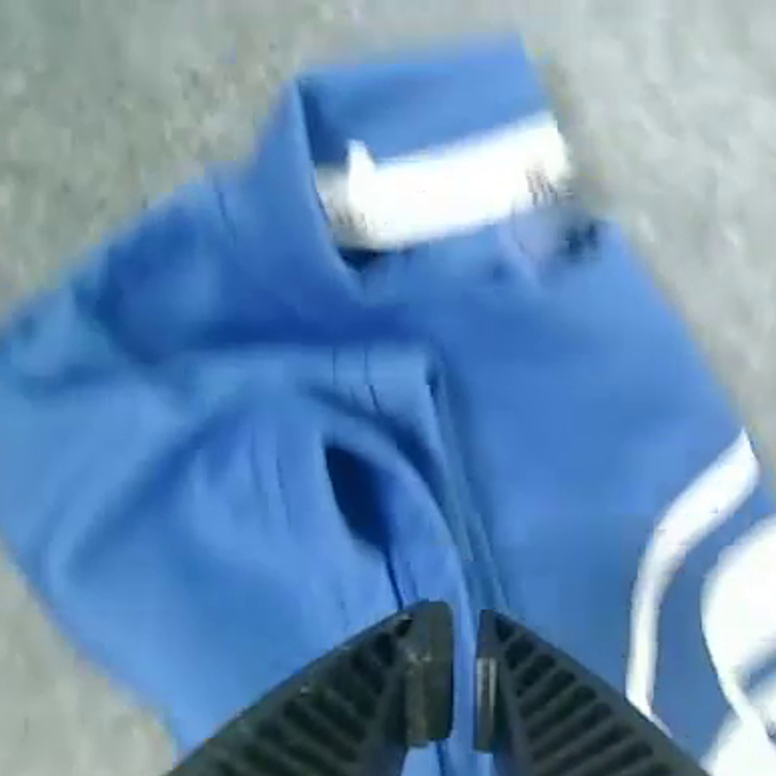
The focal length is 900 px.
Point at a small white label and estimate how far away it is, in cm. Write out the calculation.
Location: (416, 199)
Edge pixels: (439, 146), (452, 233)
Size in pixels = √((452 - 439)² + (233 - 146)²) = 88 px
Actual size ≈ 1.4 cm
Distance from the camera = focal length × actual size / size in pixels = 900 × 1.4 / 88 = 14.3 cm
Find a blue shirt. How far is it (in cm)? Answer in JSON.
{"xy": [249, 440], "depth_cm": 15.8}
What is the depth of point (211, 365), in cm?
15.9
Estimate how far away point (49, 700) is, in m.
0.18
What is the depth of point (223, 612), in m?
0.16
